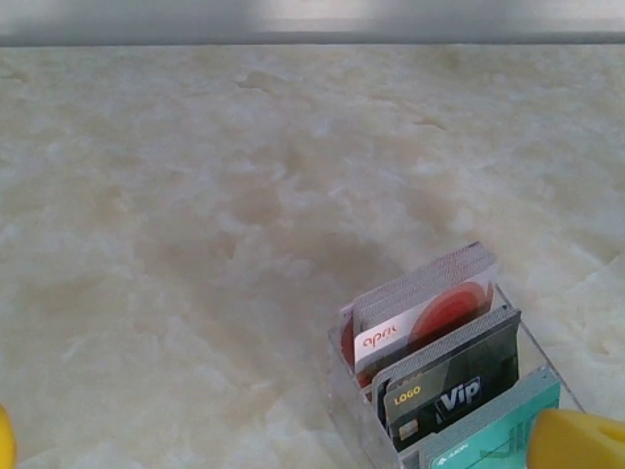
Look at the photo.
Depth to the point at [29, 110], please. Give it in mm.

417

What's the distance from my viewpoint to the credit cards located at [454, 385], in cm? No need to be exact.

27

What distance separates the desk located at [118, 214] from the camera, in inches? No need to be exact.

14

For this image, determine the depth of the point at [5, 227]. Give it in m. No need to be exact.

0.35

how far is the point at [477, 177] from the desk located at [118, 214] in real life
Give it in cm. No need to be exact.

28

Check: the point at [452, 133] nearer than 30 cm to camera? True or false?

false

